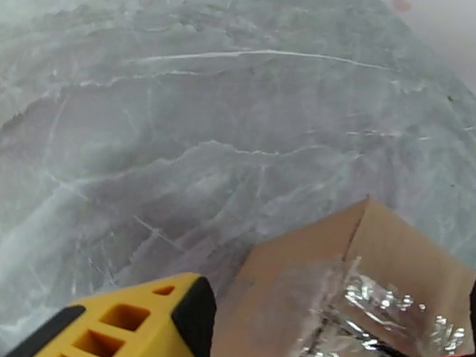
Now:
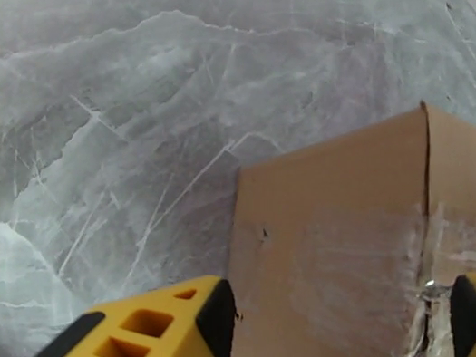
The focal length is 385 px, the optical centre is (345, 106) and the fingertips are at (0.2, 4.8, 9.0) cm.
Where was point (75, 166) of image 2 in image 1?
[142, 271]
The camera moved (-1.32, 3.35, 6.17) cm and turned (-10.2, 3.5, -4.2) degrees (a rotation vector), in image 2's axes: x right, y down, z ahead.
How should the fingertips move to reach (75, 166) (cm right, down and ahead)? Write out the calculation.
In image 1: (142, 271)
Lens distortion: too large to triangulate
Depth ≈ 18.2 cm
Right of the camera ≈ -16.2 cm
Down from the camera ≈ 3.6 cm
Offset = (right, down, depth) - fingertips = (-16.2, 3.6, 18.2) - (0.2, 4.8, 9.0) = (-16.4, -1.2, 9.2) cm
Between the fingers? no
